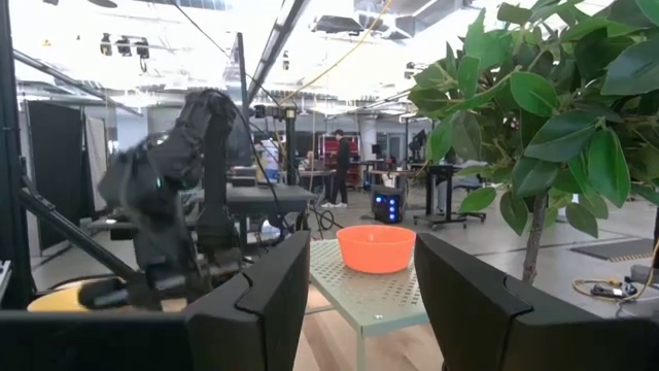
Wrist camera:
In the wrist camera image, what side-to-side and up-down translation aligns the tool tip with the orange mini bowl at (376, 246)?
48 millimeters to the right, then 171 millimeters down
how far ahead of the gripper tips is the orange mini bowl along its axis
291 millimeters
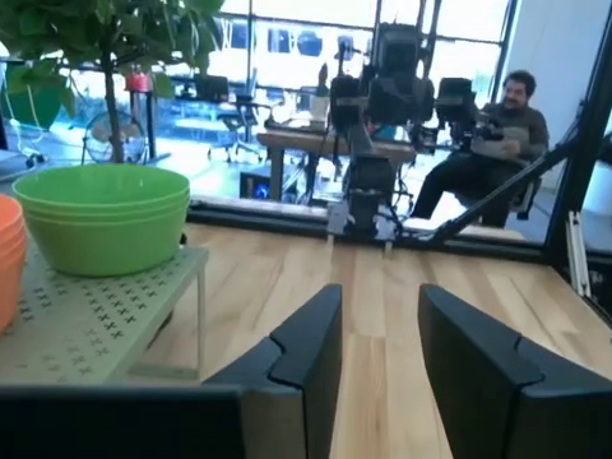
how far ahead of the gripper tips is the green bowl at (94, 189) along its axis
247 millimeters
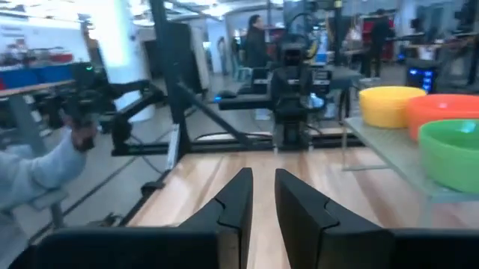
how far ahead of the gripper tips is the orange mini bowl at (432, 107) along its axis
306 millimeters
